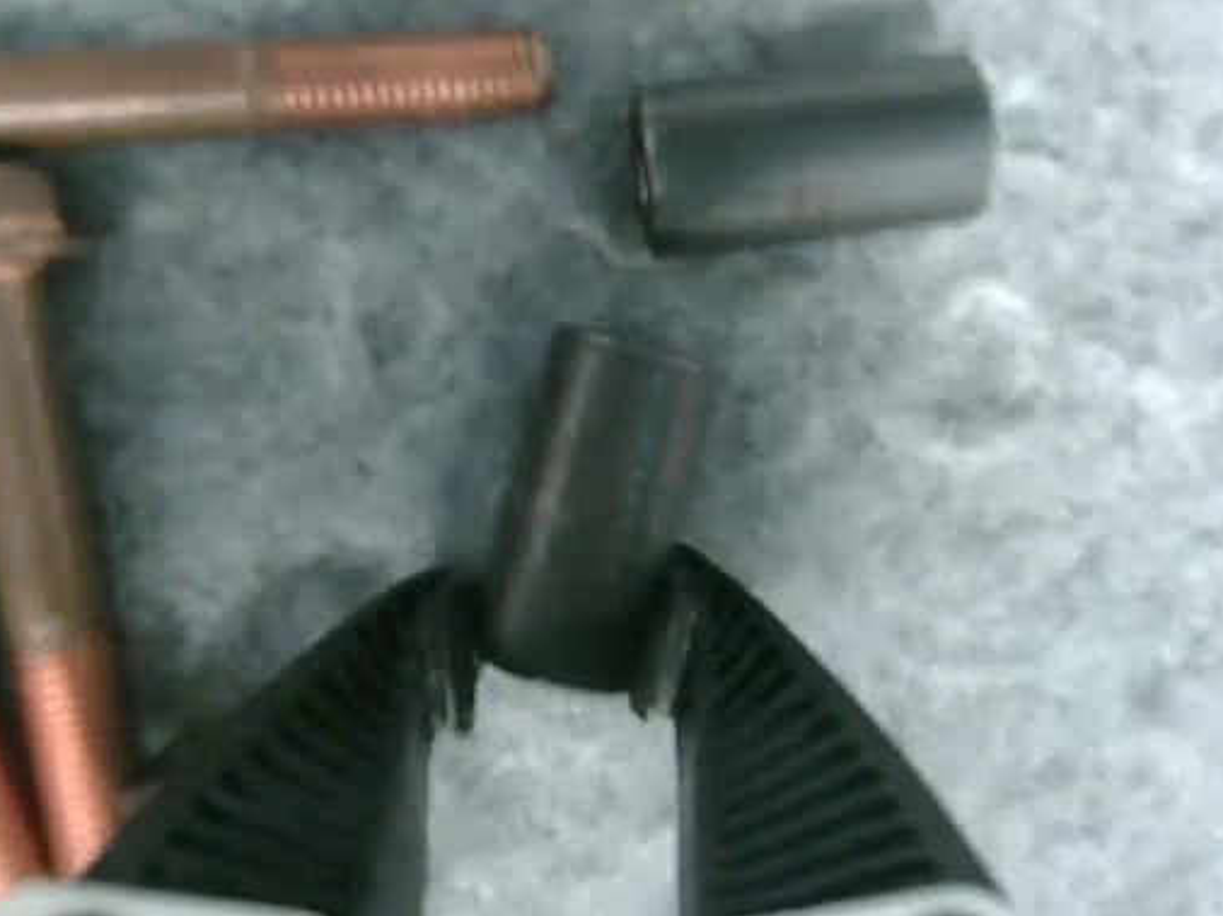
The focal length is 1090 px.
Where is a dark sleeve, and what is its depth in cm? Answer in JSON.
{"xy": [598, 479], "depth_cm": 10.9}
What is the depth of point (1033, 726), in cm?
12.4
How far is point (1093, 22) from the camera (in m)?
0.118
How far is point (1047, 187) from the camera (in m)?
0.119
